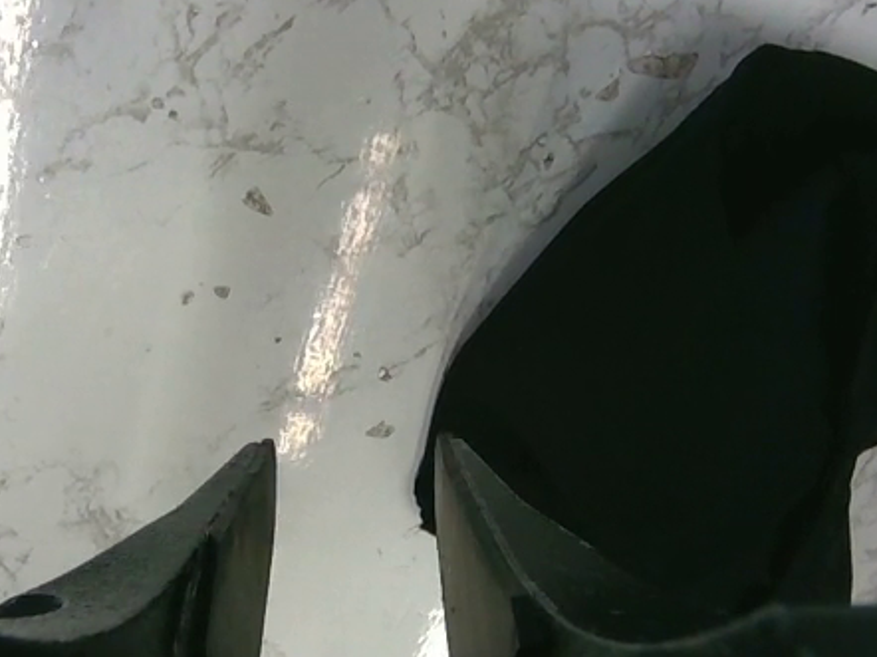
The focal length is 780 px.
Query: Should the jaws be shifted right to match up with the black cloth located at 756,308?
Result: yes
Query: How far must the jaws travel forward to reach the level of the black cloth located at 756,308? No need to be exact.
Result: around 9 cm
